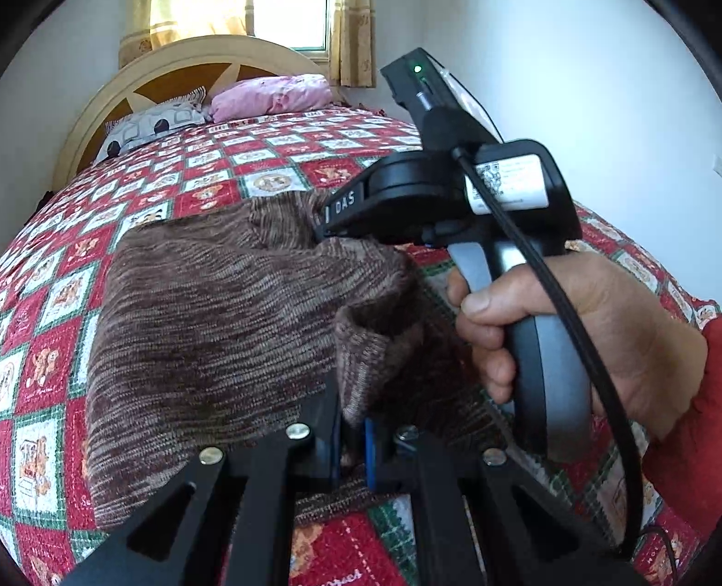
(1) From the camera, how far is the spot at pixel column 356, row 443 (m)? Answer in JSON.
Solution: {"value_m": 0.092}
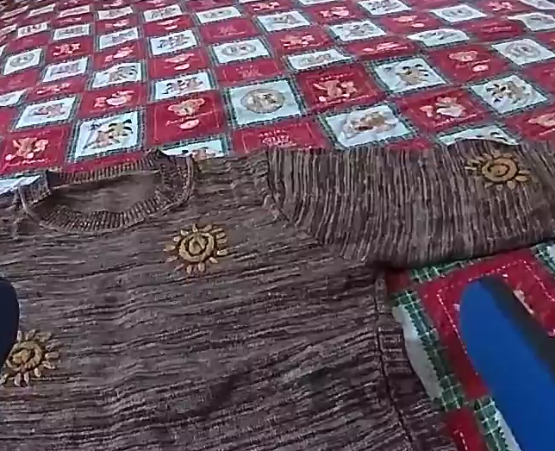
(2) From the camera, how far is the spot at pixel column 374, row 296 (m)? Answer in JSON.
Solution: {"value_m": 0.339}
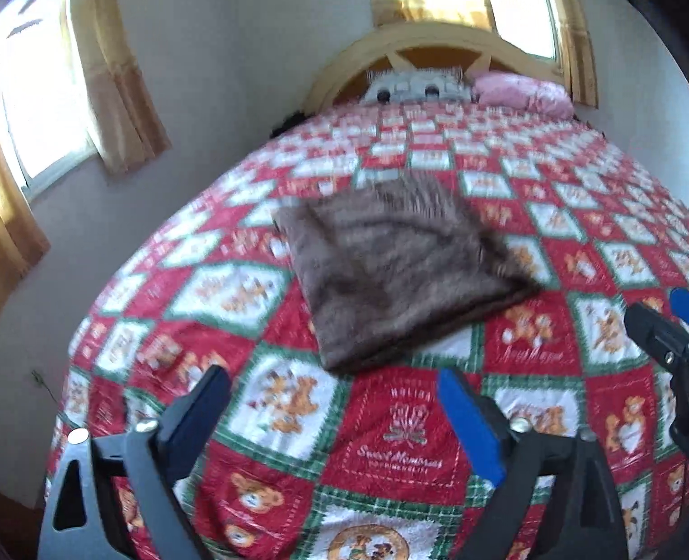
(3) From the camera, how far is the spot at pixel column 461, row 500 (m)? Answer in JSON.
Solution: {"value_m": 0.116}
